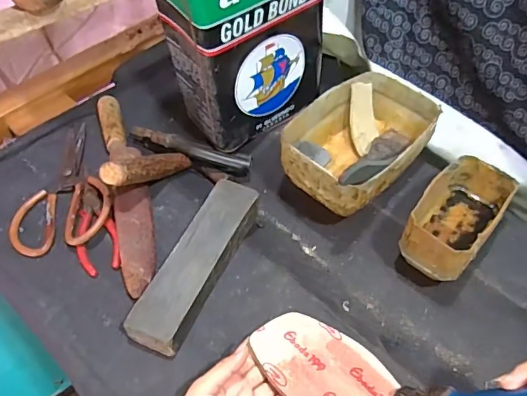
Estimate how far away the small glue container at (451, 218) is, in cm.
50.8
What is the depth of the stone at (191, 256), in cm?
49.2
